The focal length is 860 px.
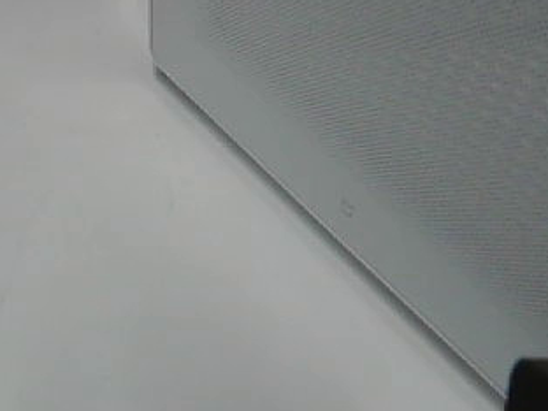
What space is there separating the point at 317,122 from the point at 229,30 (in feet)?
0.24

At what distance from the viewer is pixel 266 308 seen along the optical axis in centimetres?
44.5

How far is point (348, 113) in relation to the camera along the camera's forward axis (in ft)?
1.36

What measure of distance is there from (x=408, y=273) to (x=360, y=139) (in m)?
0.07

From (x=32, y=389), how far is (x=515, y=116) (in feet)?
0.80

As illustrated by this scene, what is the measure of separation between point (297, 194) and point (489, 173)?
0.14 m

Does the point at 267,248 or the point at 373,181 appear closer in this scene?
the point at 373,181

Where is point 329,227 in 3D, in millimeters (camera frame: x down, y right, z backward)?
(12, 29, -473)

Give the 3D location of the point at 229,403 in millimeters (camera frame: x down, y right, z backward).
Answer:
(93, -21, -407)

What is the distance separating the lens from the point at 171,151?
513mm

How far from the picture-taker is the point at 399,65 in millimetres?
376

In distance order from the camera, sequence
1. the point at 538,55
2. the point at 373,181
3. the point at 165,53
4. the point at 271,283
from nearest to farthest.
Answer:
the point at 538,55, the point at 373,181, the point at 271,283, the point at 165,53

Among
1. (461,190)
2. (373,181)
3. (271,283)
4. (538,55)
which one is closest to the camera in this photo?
(538,55)

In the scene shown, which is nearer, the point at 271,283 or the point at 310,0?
the point at 310,0

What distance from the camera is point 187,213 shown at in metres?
0.48

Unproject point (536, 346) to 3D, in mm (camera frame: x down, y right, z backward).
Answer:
(60, 110, -384)

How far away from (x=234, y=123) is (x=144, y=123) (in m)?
0.06

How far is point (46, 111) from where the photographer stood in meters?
0.53

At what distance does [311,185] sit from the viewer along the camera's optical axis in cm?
46.7

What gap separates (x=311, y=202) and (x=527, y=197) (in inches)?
5.75

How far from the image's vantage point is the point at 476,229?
0.38m

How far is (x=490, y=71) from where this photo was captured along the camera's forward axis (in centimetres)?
33.9

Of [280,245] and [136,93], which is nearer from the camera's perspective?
[280,245]
